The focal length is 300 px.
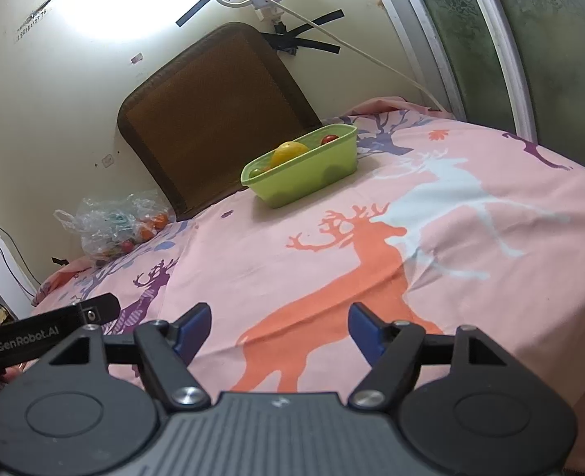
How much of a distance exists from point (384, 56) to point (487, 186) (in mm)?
519

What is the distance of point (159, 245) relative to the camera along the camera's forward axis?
0.541 m

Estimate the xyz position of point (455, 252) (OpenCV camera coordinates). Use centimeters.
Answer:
(12.0, 1.1, 20.2)

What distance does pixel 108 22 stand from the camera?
0.498m

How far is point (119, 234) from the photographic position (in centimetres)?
62.9

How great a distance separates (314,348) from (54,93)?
33.87 inches

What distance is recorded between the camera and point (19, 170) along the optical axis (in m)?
0.623

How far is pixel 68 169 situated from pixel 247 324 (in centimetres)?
74.0

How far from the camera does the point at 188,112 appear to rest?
60.8 cm

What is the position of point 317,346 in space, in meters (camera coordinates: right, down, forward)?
(0.018, 0.073, 0.196)

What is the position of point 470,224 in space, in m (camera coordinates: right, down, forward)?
(0.139, -0.010, 0.210)

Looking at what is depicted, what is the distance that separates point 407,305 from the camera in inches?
7.48

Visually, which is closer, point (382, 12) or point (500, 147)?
point (500, 147)

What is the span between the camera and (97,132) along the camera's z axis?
61.7 cm

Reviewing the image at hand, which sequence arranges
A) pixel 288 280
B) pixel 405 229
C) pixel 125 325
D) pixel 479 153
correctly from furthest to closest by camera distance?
1. pixel 125 325
2. pixel 479 153
3. pixel 288 280
4. pixel 405 229

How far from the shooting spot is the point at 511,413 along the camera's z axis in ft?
0.142

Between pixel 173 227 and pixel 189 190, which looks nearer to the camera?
pixel 173 227

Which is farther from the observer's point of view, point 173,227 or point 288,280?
point 173,227

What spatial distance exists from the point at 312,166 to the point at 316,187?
33mm

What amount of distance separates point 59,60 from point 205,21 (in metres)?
0.412

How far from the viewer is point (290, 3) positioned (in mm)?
531

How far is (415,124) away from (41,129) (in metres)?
0.918

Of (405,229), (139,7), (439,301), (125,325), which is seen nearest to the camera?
(439,301)
